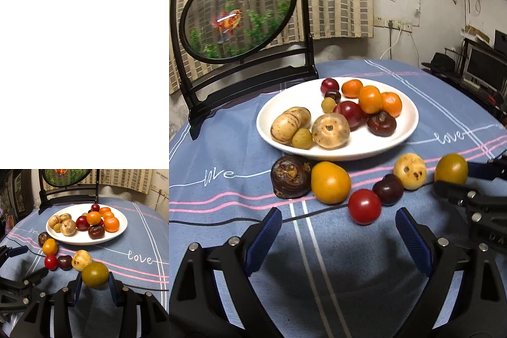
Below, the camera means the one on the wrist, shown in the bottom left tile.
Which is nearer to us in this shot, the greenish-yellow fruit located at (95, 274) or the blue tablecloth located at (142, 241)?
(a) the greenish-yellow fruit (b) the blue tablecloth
a
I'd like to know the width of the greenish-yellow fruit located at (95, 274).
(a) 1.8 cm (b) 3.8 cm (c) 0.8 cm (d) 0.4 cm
b
